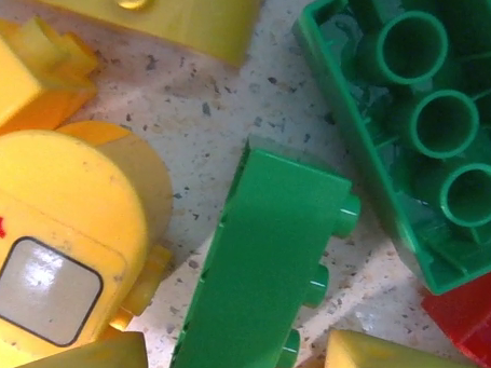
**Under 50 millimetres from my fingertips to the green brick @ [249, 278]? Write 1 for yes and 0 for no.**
1

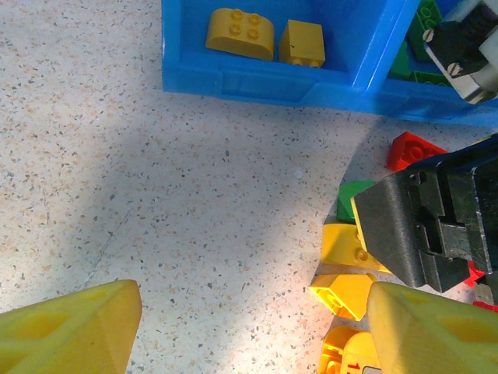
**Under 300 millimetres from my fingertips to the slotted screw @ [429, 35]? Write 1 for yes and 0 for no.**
1

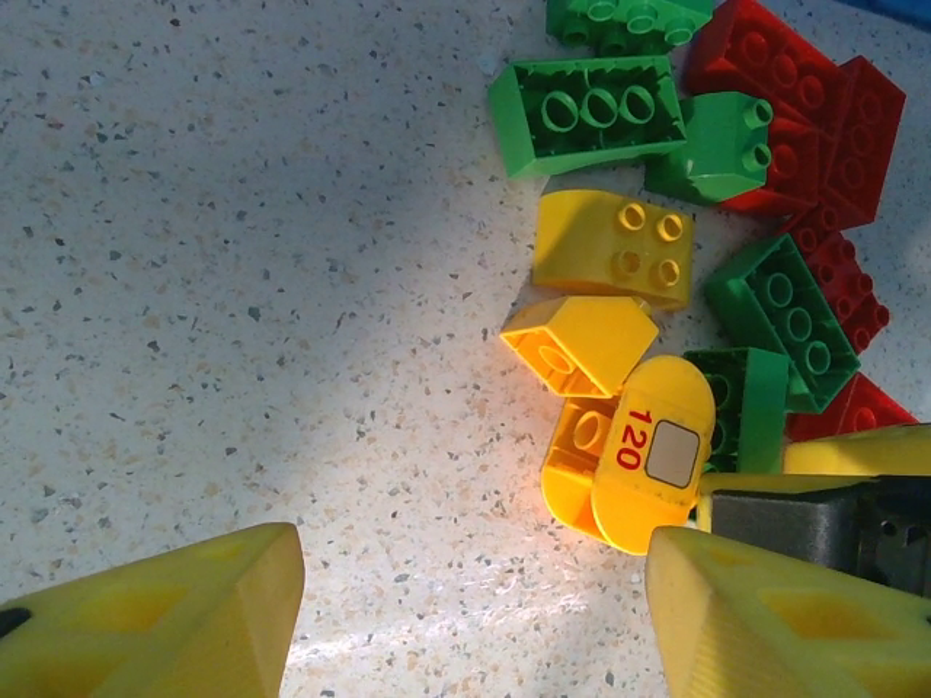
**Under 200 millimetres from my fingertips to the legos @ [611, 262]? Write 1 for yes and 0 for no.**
1

